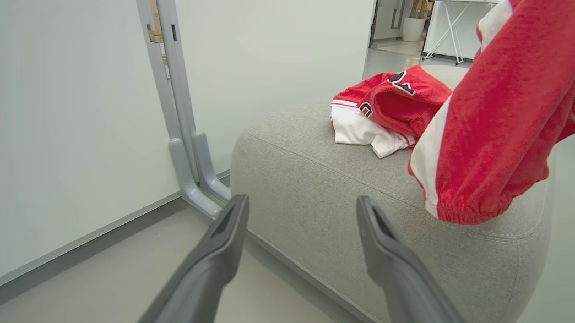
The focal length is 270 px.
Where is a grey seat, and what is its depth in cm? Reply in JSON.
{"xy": [303, 175], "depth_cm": 44.3}
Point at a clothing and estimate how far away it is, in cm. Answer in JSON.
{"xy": [384, 110], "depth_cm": 38.8}
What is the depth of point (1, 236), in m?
0.491
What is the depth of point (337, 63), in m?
1.140
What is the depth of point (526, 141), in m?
0.186
